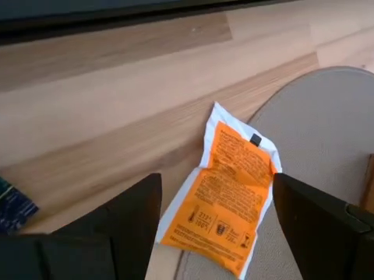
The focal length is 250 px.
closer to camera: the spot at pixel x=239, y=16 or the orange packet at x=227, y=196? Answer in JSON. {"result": "orange packet at x=227, y=196"}
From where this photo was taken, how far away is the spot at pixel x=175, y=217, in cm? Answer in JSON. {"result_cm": 11.8}
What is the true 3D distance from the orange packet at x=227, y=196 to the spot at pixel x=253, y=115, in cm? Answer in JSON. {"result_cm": 5.4}
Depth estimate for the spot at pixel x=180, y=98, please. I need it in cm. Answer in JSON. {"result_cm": 12.8}
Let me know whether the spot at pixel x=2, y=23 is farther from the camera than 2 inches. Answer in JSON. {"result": true}
